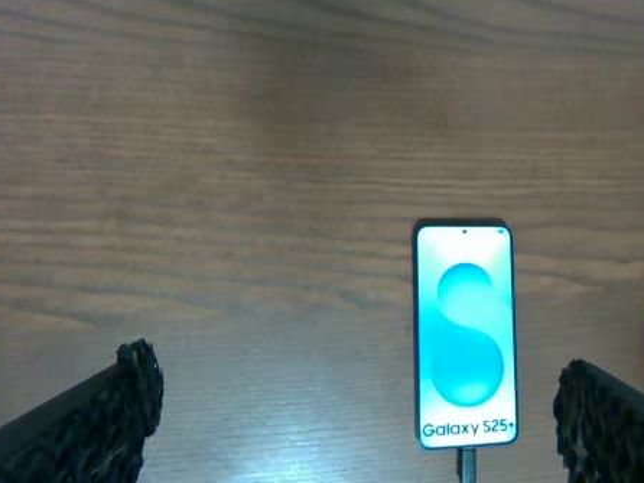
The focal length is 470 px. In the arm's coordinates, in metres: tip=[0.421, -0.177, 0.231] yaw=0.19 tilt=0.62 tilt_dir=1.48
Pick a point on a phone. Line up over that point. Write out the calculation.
Phone: at (462, 246)
Where the gripper would land: (289, 316)
Offset right in the picture ≈ 0.123 m
Offset up in the picture ≈ 0.051 m
Picture right, in the arm's axes = (cos(yaw), sin(yaw)) = (cos(0.19), sin(0.19)) = (0.982, 0.189)
Picture up, in the arm's axes = (-sin(yaw), cos(yaw)) = (-0.189, 0.982)
Move = offset right × picture right + offset up × picture up = 0.123 × (0.982, 0.189) + 0.051 × (-0.189, 0.982) = (0.111, 0.073) m
Target = tip + move = (0.421, -0.177) + (0.111, 0.073) = (0.532, -0.104) m
Length of the move = √(0.111² + 0.073²) = 0.133 m
Lined up before moving (within 0.02 m)? 0.133 ≥ 0.02, so no
